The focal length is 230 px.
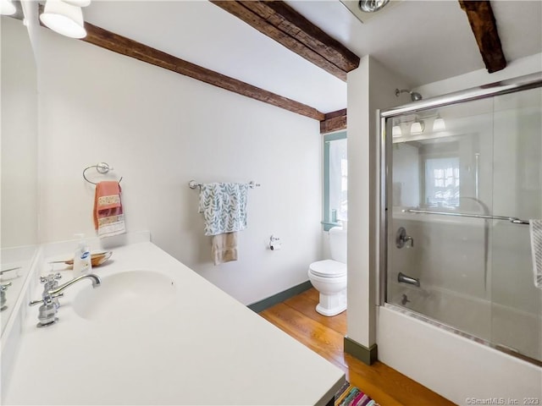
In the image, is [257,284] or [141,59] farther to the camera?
[257,284]

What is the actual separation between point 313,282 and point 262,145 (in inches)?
55.5

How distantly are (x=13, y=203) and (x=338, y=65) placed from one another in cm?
180

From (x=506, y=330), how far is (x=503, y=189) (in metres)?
0.97

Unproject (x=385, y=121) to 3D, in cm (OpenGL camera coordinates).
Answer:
(79, 56, -160)

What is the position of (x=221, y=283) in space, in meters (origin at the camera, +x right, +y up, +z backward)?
(-0.43, -0.71, -2.02)

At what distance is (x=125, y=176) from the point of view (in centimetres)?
154

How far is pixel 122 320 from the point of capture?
0.71m

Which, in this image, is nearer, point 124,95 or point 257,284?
point 124,95

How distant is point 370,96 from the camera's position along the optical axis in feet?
5.16

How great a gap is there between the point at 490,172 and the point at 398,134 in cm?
77

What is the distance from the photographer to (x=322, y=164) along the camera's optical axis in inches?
113

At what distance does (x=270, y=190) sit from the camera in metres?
2.35

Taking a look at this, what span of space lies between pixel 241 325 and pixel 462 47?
2006mm

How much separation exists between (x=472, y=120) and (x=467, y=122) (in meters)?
0.03

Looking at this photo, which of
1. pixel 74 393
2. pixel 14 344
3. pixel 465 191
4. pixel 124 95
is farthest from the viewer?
pixel 465 191

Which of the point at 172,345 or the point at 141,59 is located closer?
the point at 172,345

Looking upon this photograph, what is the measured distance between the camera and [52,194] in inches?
51.6

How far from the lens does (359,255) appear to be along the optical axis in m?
1.64

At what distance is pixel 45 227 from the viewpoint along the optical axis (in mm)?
1296

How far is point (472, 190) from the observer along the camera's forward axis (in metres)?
1.80

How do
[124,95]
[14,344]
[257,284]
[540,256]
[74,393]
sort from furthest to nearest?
[257,284]
[124,95]
[540,256]
[14,344]
[74,393]

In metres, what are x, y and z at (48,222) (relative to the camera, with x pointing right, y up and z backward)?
(-1.25, -0.11, -1.30)
